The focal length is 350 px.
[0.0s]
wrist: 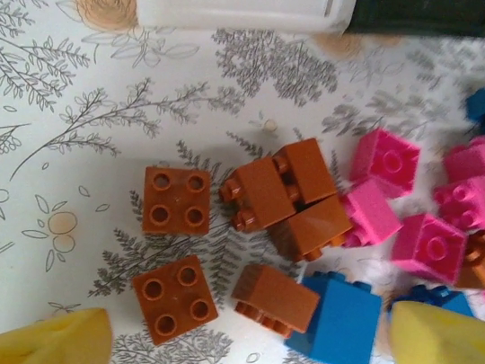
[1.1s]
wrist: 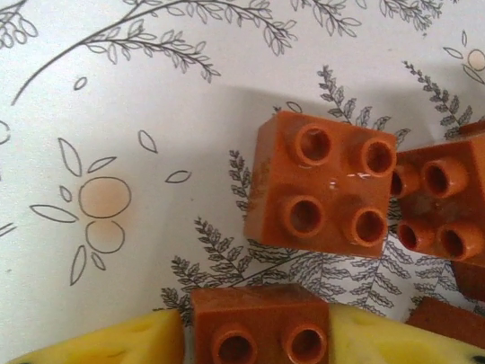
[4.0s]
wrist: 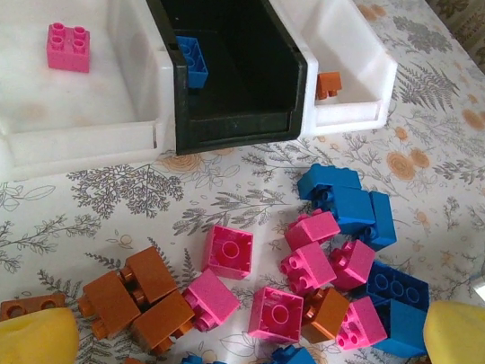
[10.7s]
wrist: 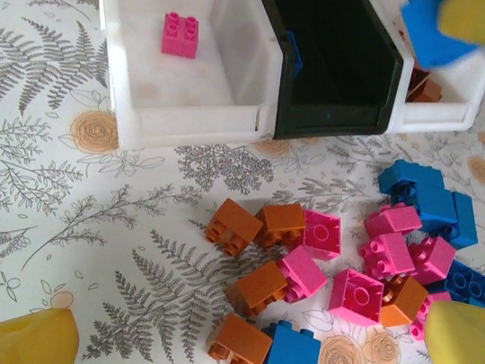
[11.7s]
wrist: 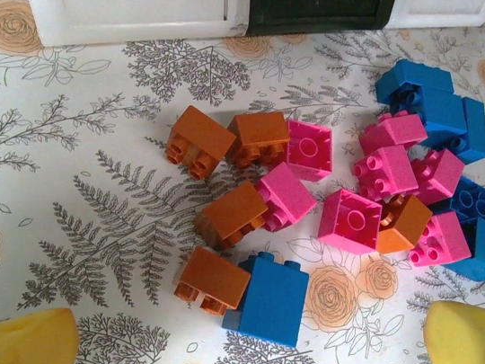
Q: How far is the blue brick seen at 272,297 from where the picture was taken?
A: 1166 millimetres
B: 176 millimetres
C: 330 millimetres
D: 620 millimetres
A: B
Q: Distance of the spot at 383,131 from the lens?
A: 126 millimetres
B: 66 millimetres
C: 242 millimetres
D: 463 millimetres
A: C
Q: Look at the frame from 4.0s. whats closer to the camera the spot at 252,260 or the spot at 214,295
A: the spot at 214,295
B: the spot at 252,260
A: A
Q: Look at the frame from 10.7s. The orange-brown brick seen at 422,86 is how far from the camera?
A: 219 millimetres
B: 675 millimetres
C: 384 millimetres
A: C
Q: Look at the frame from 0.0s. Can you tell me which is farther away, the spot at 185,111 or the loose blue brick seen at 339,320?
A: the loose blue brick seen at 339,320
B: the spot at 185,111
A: B
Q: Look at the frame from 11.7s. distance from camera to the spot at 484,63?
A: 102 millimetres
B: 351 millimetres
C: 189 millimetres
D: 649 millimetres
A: B
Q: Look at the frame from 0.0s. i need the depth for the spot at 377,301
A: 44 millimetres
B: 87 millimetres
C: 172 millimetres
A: C
